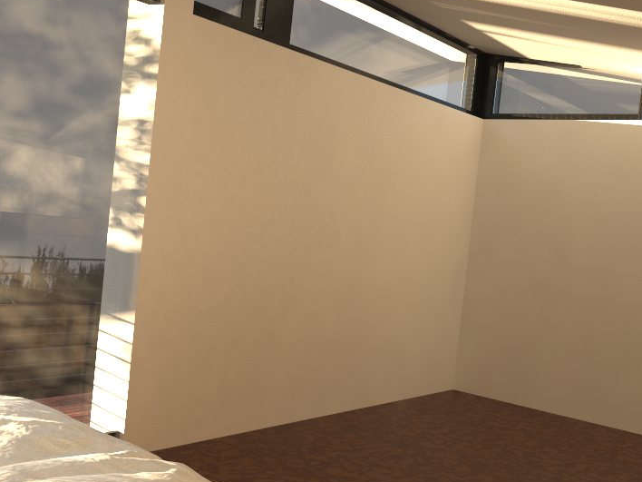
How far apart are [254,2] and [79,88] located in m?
1.10

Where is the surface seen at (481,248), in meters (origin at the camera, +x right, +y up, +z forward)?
(1.16, -0.05, 5.76)

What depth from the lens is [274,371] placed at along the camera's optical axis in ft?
14.0

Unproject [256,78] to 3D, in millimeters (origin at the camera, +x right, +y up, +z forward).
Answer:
(-316, 794, 3944)

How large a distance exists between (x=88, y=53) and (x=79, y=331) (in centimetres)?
113

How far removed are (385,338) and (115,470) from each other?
3635 millimetres

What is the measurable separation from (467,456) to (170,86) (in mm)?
2346

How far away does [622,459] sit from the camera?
14.3 ft

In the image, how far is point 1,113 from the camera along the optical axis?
297 cm

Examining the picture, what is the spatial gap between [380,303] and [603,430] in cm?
162

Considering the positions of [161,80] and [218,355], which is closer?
[161,80]

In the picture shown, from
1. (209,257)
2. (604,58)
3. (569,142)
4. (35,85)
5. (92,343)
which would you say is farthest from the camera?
(569,142)

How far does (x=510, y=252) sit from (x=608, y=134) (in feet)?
3.38

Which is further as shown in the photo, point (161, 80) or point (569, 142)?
point (569, 142)

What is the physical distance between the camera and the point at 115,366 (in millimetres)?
3483

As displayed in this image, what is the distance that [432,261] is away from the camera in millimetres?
5437

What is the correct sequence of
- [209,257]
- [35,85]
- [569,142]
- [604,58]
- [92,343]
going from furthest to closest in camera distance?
1. [569,142]
2. [604,58]
3. [209,257]
4. [92,343]
5. [35,85]

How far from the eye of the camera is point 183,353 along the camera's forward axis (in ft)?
12.3

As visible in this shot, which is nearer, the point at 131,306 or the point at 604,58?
the point at 131,306

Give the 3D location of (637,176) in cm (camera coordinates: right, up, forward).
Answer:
(202, 41, 510)

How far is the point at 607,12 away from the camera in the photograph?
150 inches

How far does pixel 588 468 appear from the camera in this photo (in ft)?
13.4

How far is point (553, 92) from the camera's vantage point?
5.56 m
